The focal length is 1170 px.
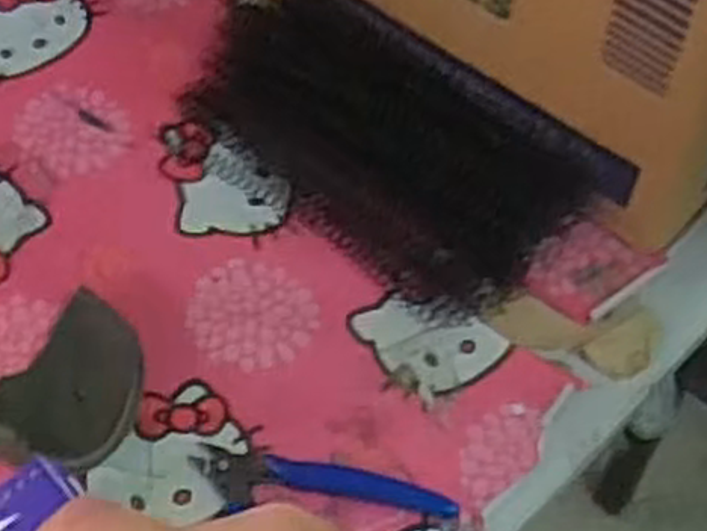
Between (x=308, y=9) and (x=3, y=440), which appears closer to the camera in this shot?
(x=3, y=440)

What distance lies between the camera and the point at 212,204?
2.084 feet

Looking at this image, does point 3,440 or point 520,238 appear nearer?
point 3,440

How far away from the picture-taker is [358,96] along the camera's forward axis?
25.10 inches

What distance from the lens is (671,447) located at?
1.268m

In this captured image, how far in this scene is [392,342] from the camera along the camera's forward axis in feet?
1.919

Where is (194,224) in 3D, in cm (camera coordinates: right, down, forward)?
(-8.6, -2.2, 62.9)

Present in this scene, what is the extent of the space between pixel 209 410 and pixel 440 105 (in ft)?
0.651

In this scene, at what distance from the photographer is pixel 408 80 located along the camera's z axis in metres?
0.627

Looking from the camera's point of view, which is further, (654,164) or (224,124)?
(224,124)

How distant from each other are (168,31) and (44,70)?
7.7cm

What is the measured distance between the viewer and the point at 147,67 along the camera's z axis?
682 millimetres

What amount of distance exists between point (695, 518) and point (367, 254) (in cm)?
77.8

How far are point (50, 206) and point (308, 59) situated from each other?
6.40 inches

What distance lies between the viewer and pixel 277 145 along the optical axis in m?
0.650

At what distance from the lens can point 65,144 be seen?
2.135 ft

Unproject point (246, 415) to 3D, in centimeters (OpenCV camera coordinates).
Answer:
(-5.2, 7.3, 57.0)

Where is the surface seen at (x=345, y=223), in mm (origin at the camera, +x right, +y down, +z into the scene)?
(-5, -23, 629)

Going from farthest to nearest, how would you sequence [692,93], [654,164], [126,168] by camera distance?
[126,168]
[654,164]
[692,93]

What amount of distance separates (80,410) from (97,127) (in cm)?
18.2

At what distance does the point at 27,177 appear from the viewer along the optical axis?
2.097ft

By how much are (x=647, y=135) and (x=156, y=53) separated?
0.291m

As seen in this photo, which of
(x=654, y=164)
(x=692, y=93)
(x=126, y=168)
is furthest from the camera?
(x=126, y=168)
